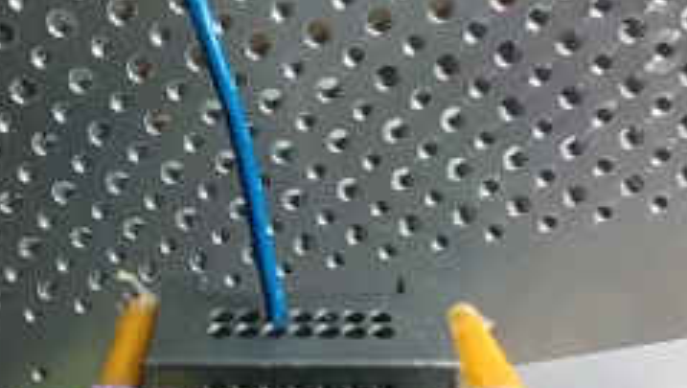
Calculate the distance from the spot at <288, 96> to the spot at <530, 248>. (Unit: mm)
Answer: 110mm
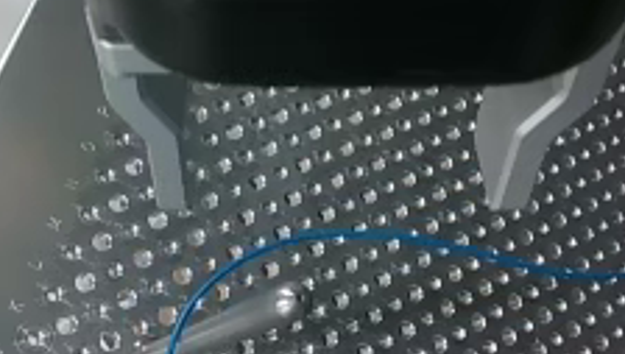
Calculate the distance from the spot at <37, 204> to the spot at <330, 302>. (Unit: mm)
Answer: 149mm
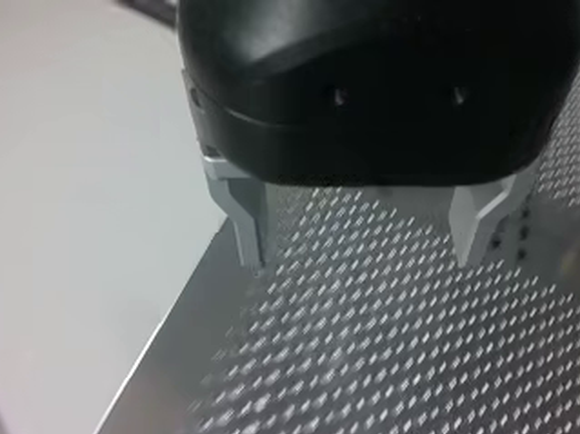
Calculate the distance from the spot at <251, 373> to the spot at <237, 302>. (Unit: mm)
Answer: 60mm
